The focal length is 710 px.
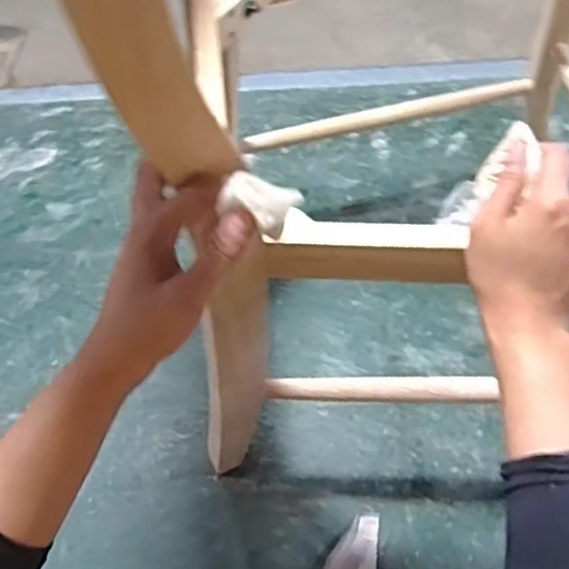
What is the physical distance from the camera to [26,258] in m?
0.979

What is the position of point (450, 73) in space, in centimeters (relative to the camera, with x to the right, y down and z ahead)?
(28.4, -36.2, 122.1)

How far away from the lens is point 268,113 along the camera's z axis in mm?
1131

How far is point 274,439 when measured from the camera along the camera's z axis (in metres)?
0.839

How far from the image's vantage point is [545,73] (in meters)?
0.908

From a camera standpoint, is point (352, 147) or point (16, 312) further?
point (352, 147)

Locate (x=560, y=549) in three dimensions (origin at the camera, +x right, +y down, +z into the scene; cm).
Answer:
(14.0, 13.4, 38.2)

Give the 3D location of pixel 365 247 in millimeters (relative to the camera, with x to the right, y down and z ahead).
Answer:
(57, -26, 507)

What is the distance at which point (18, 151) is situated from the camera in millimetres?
1083

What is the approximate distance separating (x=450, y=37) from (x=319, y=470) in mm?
1815

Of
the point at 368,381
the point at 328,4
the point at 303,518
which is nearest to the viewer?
the point at 368,381

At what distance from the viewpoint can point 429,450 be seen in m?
0.842

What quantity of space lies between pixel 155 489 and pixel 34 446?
454mm

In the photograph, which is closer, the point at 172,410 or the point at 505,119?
the point at 172,410

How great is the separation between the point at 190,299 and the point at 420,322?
1.953ft

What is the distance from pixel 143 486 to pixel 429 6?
186.3 cm

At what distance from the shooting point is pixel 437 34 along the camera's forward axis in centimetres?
223.4

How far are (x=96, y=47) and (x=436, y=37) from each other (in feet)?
6.976

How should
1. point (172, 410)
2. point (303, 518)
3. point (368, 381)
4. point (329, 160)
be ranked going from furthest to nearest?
point (329, 160) → point (172, 410) → point (303, 518) → point (368, 381)

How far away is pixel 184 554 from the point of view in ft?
2.534

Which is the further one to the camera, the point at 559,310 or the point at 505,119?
the point at 505,119

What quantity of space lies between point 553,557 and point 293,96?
35.60 inches

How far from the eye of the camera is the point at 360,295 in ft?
3.140
